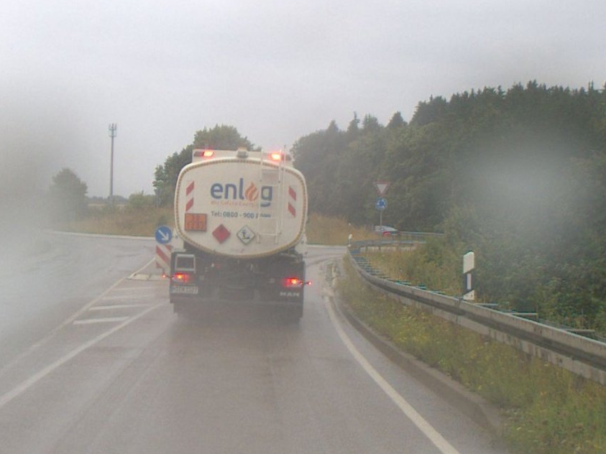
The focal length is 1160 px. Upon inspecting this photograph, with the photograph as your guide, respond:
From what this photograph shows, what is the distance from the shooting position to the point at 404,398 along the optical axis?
39.4 feet

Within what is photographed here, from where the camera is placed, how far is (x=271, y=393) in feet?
67.0

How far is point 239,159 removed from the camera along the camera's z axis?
20.6m

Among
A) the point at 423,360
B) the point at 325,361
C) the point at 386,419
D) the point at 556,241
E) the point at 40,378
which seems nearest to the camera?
the point at 386,419

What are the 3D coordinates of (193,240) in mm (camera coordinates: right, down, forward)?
(-1966, 224, 20625)

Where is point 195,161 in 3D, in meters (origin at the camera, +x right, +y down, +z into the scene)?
(-1.92, -1.11, 20.58)

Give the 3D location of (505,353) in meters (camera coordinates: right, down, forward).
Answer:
(2.22, 1.33, 12.96)

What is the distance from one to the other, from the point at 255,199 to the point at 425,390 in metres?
8.43

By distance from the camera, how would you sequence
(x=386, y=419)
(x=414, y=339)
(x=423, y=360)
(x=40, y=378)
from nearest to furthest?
(x=386, y=419) → (x=40, y=378) → (x=423, y=360) → (x=414, y=339)

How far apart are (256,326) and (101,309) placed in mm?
2760

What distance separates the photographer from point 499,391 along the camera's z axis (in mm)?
10579

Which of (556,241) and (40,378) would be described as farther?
(556,241)

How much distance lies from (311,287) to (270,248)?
0.98 meters

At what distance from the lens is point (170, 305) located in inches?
798

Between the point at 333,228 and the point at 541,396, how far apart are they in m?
10.8

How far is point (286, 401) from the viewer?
66.8 feet

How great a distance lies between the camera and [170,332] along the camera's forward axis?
2038cm

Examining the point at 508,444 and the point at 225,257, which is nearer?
the point at 508,444

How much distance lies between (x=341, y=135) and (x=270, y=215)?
1.84 m

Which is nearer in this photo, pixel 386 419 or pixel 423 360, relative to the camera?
pixel 386 419

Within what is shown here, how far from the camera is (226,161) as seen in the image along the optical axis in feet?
67.3

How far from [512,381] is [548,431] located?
2368mm

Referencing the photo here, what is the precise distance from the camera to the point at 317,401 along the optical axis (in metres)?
20.4
